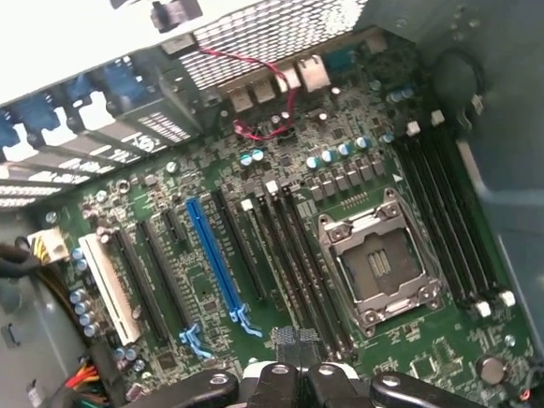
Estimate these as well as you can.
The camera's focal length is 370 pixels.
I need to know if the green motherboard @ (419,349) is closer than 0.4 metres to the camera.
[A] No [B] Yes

B

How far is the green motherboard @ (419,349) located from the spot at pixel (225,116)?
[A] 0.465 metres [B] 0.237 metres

B

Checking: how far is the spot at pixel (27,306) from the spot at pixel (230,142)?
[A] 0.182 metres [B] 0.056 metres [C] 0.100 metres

A

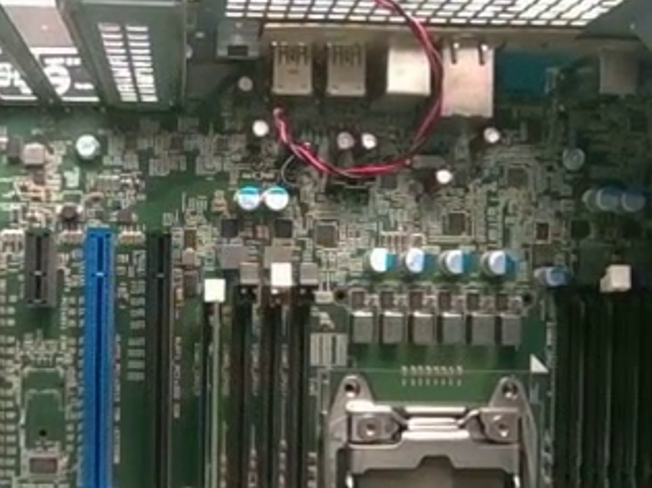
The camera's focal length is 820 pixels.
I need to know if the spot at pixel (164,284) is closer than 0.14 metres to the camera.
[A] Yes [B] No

B

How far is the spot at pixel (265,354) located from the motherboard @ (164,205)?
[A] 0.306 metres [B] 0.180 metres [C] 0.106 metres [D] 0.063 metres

D

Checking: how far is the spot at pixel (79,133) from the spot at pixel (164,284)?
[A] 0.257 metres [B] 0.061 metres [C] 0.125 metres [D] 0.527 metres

B

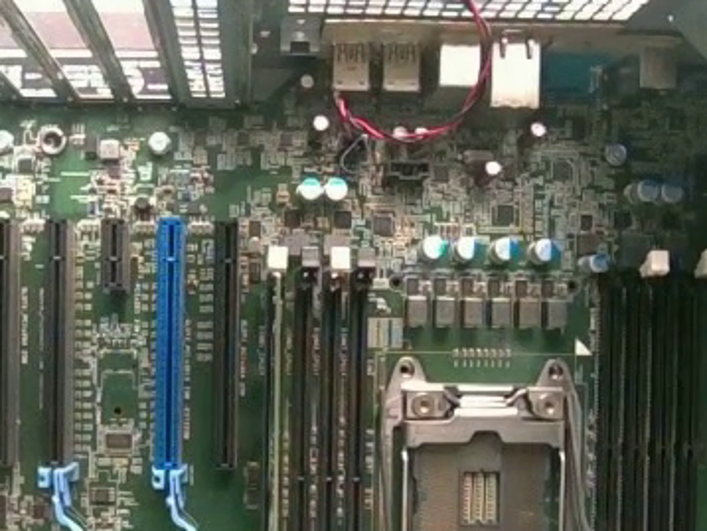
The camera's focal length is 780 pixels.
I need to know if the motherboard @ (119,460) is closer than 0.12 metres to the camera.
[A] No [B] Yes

A

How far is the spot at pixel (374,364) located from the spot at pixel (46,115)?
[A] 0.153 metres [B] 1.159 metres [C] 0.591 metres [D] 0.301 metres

A

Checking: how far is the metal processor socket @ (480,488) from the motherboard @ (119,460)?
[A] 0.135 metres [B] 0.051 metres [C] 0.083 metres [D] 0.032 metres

A

